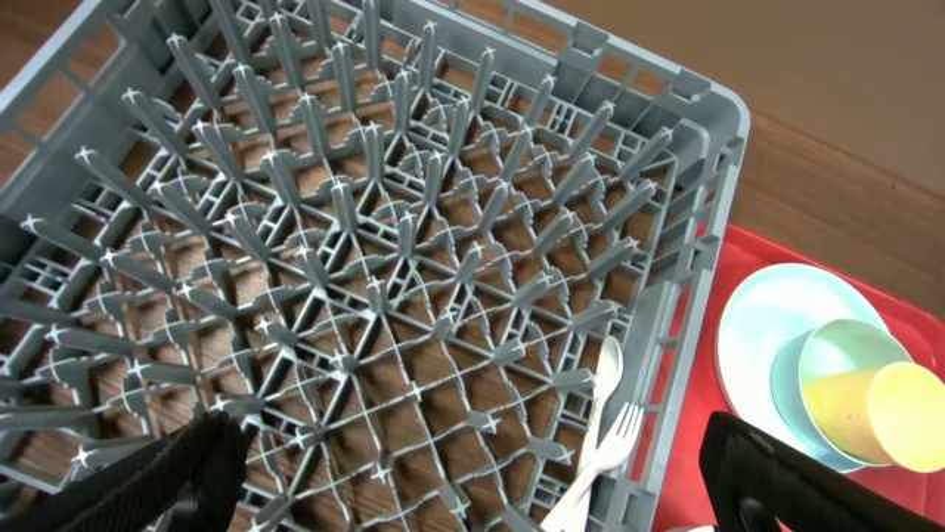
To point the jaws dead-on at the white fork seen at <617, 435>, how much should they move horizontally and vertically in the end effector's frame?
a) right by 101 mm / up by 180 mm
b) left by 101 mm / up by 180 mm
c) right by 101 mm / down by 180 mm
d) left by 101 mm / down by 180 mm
c) right by 101 mm / down by 180 mm

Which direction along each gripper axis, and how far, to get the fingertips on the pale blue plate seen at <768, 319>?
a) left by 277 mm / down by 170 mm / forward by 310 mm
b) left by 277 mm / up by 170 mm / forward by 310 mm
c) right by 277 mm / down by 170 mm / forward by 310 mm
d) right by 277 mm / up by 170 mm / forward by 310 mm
c) right by 277 mm / down by 170 mm / forward by 310 mm

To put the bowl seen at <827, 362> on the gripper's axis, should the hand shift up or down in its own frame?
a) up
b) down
b) down

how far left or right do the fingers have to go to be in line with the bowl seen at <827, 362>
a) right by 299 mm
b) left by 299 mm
a) right by 299 mm

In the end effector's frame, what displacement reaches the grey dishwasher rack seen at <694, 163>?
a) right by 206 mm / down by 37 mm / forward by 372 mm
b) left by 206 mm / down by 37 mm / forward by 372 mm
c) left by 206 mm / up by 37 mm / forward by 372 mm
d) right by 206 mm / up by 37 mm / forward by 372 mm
a) right by 206 mm / down by 37 mm / forward by 372 mm

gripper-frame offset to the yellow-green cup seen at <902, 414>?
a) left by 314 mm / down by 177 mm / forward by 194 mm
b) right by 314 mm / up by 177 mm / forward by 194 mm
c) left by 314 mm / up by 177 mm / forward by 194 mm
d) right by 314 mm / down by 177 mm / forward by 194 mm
d) right by 314 mm / down by 177 mm / forward by 194 mm

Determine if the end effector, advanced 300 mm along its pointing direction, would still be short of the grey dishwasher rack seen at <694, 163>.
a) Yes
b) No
a) Yes

